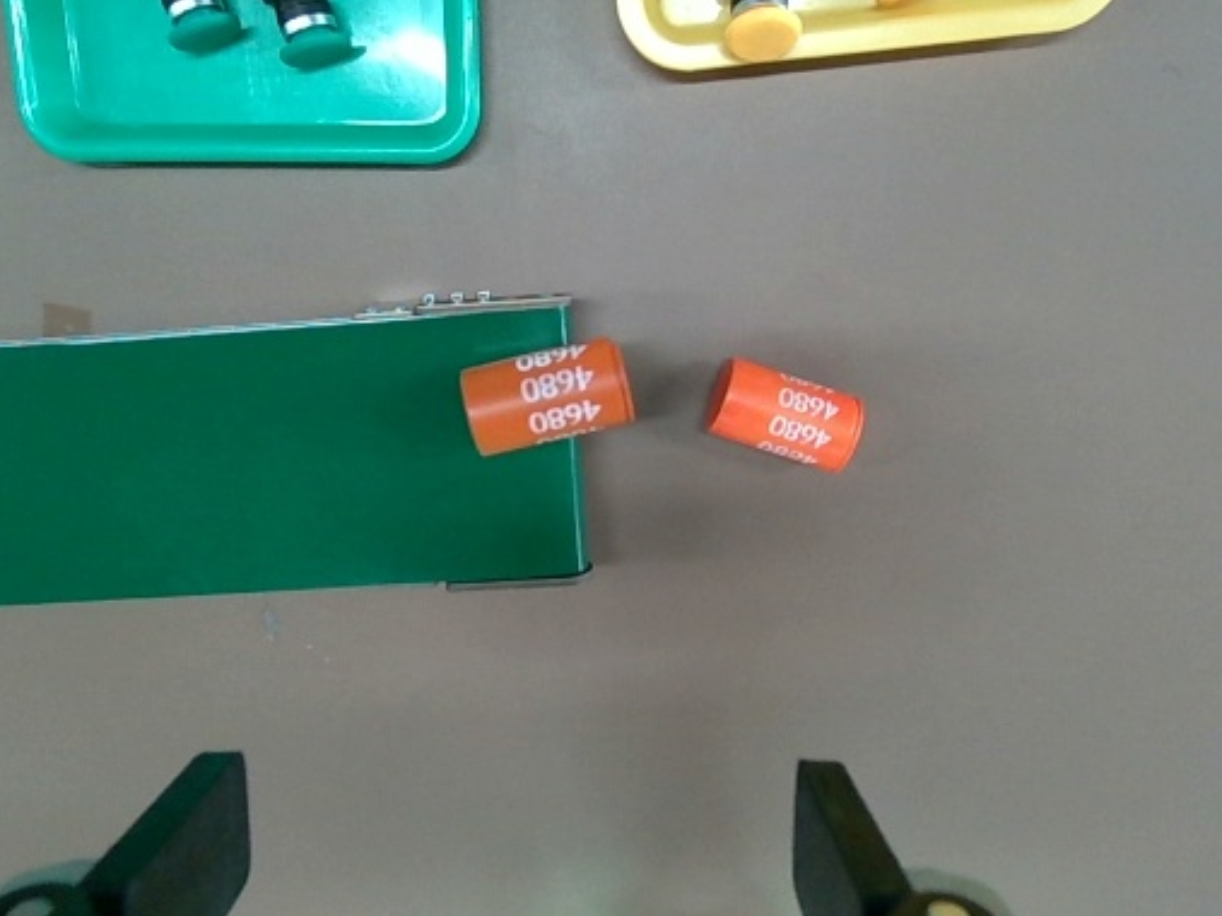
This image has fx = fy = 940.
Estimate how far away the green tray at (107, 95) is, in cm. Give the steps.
Real span ≈ 25.4 cm
Opposite edges: (6, 12), (478, 12)
Span in the image = 478 - 6 = 472 px
Distance from the camera = focal length × real span / span in the image = 940 × 25.4 / 472 = 50.6 cm
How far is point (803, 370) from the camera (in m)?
0.561
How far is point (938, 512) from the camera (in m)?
0.582
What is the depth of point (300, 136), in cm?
51.6
